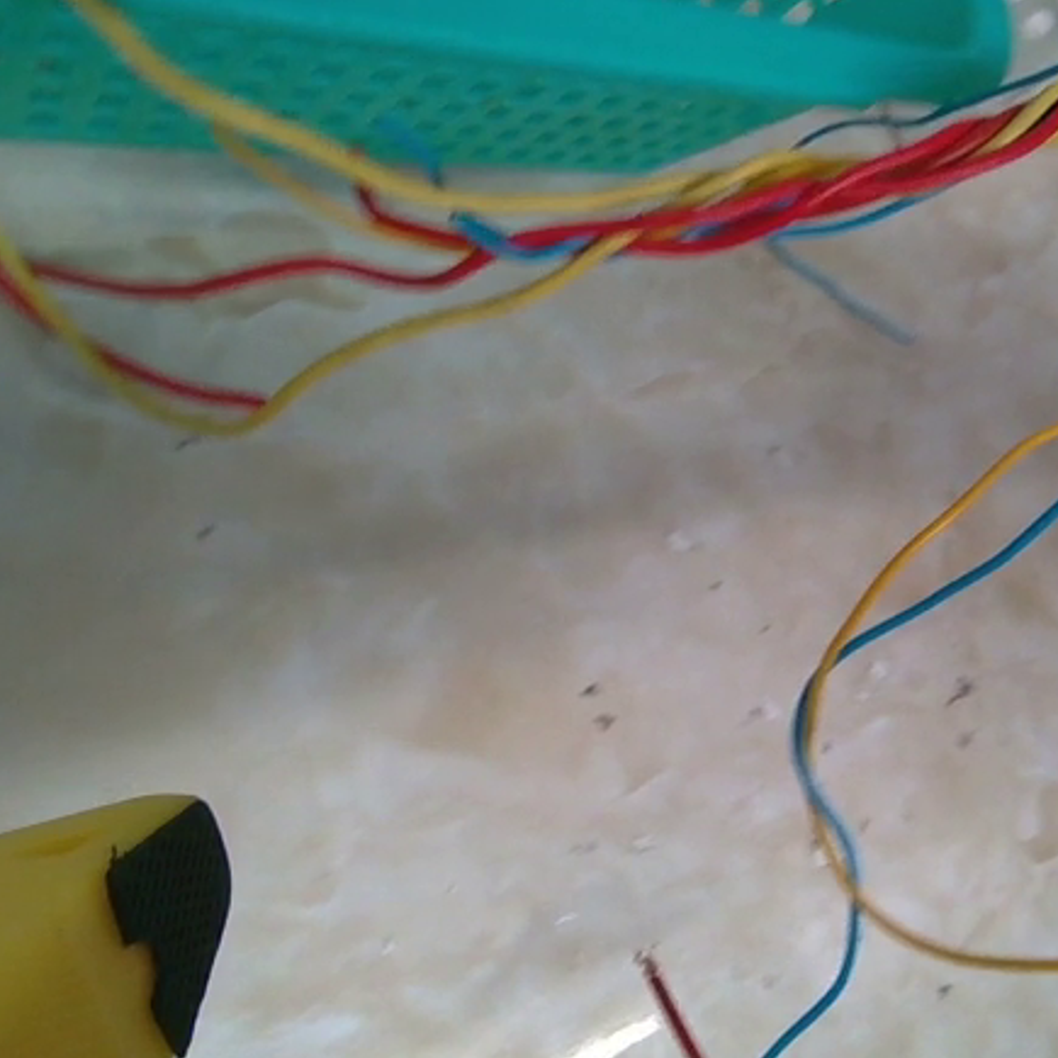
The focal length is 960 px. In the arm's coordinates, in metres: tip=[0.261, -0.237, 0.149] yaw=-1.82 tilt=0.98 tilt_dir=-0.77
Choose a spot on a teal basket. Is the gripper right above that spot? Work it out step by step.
Teal basket: at (623, 42)
Where the gripper would land: (289, 845)
Error right in the picture ≈ 0.006 m
Error up in the picture ≈ 0.125 m
Picture right, in the arm's axes = (cos(yaw), sin(yaw)) = (cos(-1.82), sin(-1.82)) = (-0.247, -0.969)
Picture up, in the arm's axes = (-sin(yaw), cos(yaw)) = (0.969, -0.247)
Move = error right × picture right + error up × picture up = 0.006 × (-0.247, -0.969) + 0.125 × (0.969, -0.247) = (0.120, -0.037) m
New position = tip + move = (0.261, -0.237) + (0.120, -0.037) = (0.381, -0.274) m
Distance to move = √(0.120² + (-0.037)²) = 0.126 m
Lined up (within 0.02 m)? 0.126 ≥ 0.02, so no
